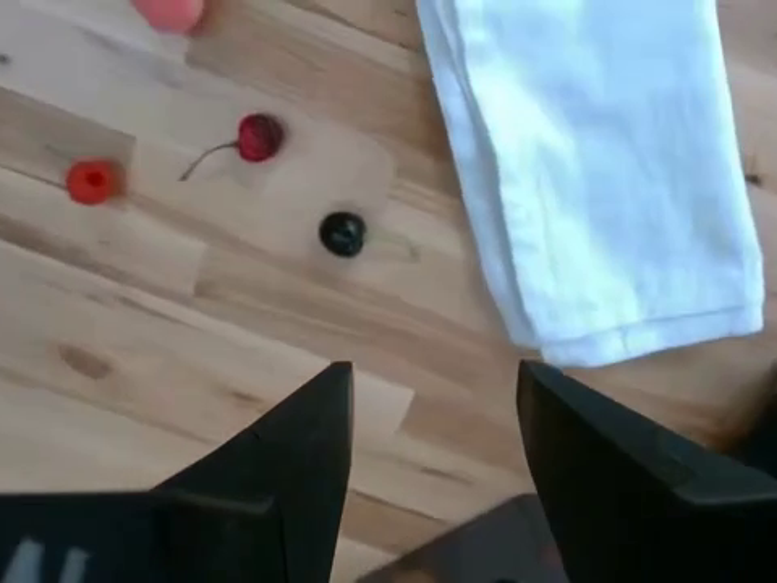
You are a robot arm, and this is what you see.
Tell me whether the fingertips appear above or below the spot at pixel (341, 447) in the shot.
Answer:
above
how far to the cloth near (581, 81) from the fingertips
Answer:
~18.7 cm
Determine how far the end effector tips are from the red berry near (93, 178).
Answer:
~25.0 cm
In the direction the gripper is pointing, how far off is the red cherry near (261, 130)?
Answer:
~17.4 cm
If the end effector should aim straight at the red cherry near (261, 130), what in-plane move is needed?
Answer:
7.6 cm to the left, 3.9 cm up
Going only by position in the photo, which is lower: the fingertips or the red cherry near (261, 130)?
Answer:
the fingertips
